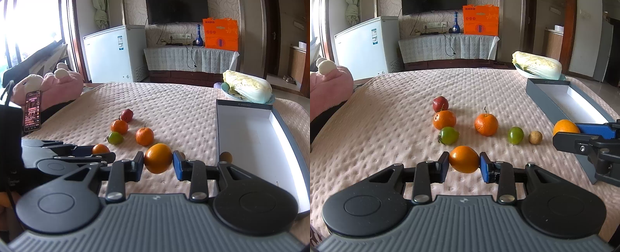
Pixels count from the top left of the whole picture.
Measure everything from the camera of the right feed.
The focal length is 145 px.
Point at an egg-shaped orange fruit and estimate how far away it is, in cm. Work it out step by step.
Pixel: (463, 161)
Edge pixels: (463, 173), (465, 145)
Apparent size = √((465 - 463)² + (173 - 145)²) = 28 px
True size ≈ 2.8 cm
Distance from the camera = focal length · true size / apparent size = 145 · 2.8 / 28 = 14.5 cm
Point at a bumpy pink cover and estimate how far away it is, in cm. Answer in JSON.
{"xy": [397, 120], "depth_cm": 27.4}
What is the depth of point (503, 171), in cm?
9.0
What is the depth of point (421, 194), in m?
0.063
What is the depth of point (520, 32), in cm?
173.6
